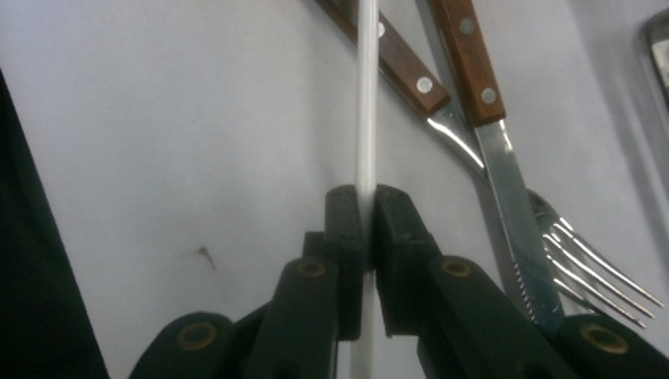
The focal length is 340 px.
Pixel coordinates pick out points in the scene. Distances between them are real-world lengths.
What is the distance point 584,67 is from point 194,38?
0.160 metres

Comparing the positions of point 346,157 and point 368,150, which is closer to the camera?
point 368,150

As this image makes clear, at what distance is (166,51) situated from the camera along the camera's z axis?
5.08 inches

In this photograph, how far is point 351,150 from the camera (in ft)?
0.438

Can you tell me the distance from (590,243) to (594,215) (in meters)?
0.012

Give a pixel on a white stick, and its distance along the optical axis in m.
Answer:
(365, 95), 0.090 m

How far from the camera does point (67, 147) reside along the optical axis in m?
0.124

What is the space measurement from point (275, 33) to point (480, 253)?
0.118 m

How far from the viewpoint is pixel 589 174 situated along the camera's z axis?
0.141 meters

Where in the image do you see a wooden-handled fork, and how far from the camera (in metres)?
(411, 71), 0.127 metres

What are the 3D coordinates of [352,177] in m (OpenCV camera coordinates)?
(0.007, -0.005, 0.133)

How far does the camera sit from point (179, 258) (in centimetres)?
12.6

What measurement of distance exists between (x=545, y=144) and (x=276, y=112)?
11.0 cm

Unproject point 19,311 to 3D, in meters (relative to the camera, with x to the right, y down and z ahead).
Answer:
(-0.114, 0.044, 0.124)

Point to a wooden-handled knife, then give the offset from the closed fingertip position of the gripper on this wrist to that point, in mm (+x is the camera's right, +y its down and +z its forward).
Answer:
[485, 119], offset (47, -33, 15)

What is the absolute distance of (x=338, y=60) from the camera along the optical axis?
0.442 ft

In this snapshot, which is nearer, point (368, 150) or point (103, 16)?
point (368, 150)

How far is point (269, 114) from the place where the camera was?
5.18 inches

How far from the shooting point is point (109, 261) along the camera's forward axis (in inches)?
4.89
